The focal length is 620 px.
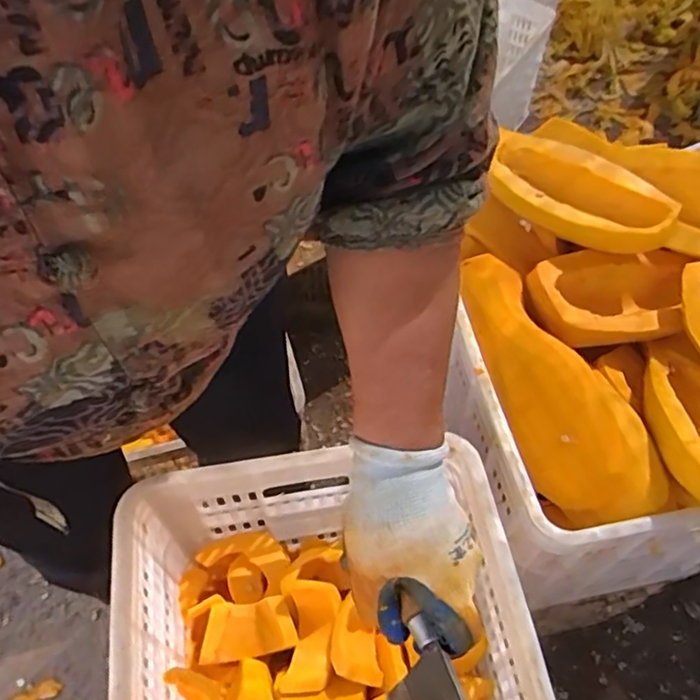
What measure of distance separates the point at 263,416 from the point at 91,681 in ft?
2.039

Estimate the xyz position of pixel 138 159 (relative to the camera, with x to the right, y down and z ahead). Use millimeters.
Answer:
(-69, -61, 222)

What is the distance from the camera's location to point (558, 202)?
0.759 m

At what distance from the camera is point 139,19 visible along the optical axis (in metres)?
0.202

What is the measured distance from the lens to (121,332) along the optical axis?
0.273 meters

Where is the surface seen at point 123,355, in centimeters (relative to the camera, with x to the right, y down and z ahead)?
(-9.7, 0.4, 28.2)

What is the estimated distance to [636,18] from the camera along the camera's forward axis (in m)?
2.091

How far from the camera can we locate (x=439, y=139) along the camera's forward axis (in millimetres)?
335

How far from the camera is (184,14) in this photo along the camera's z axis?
0.679ft

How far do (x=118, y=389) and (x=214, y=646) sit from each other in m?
0.422

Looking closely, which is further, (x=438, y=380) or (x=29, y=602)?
(x=29, y=602)

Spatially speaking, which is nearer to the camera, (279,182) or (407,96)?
(279,182)

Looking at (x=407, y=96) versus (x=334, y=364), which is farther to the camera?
(x=334, y=364)

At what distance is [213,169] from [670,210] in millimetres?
653

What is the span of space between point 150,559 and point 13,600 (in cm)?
65.3

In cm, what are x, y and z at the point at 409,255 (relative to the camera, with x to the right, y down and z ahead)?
(3.6, -5.3, 37.4)

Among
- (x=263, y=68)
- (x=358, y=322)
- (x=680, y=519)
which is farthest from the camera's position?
(x=680, y=519)

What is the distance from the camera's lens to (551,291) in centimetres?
73.0

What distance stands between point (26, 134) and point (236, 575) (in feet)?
1.927

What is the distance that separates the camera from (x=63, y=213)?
0.220 m

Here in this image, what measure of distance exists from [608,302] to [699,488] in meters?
0.305

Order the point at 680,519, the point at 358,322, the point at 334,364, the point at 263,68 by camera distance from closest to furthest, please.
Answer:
the point at 263,68 → the point at 358,322 → the point at 680,519 → the point at 334,364

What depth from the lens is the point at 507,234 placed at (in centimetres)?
87.3
